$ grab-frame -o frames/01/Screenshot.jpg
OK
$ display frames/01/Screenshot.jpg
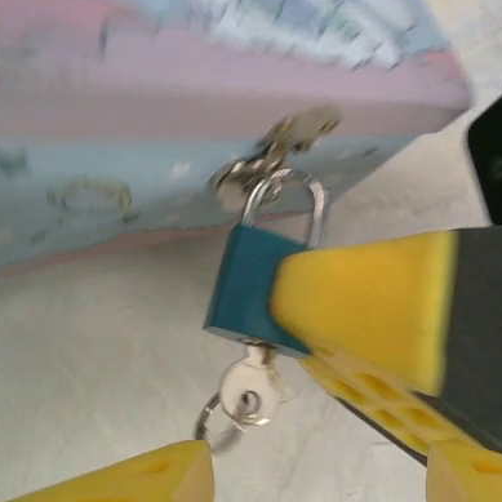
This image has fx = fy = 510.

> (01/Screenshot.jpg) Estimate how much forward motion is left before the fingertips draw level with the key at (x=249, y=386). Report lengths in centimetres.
1.9
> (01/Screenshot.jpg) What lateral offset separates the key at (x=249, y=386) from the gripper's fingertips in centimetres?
left 1.5
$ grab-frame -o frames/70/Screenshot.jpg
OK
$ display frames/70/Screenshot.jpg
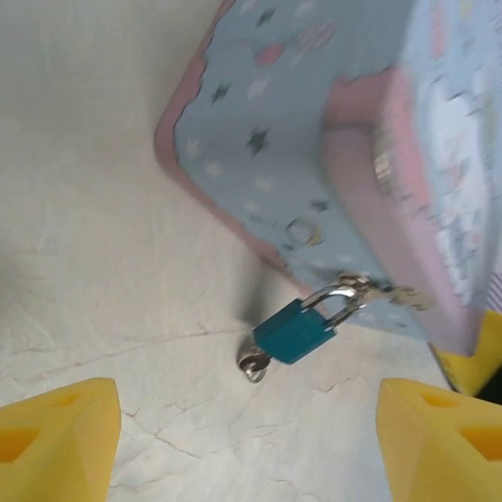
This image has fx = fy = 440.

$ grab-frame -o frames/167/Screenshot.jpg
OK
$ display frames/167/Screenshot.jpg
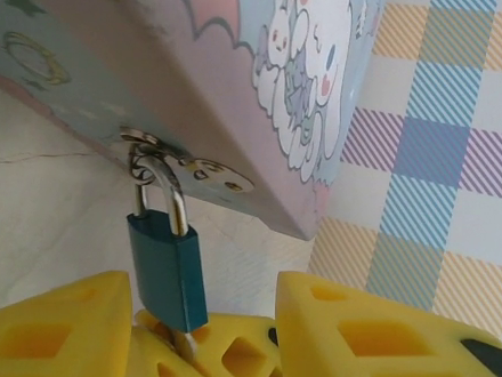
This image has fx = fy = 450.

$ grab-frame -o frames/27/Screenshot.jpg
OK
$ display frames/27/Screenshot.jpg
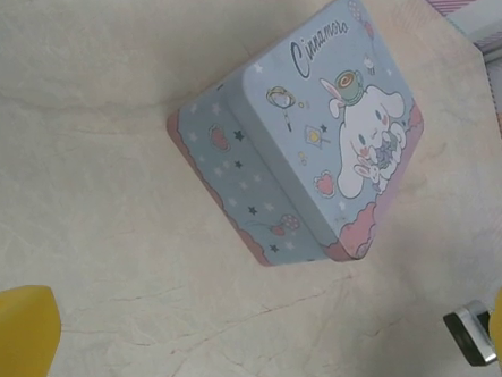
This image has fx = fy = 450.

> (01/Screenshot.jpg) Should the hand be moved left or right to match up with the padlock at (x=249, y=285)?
left
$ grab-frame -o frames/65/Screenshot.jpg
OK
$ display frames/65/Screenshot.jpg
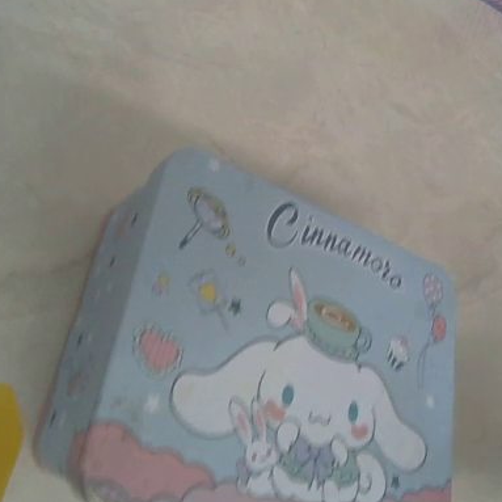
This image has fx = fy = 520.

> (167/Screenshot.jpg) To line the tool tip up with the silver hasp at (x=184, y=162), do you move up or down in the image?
up
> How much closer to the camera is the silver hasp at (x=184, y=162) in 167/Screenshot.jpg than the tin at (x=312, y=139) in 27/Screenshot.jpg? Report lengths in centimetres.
14.0
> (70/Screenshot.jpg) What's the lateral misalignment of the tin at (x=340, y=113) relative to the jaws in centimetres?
right 2.1
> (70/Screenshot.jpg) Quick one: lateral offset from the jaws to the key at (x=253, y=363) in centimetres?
right 0.3
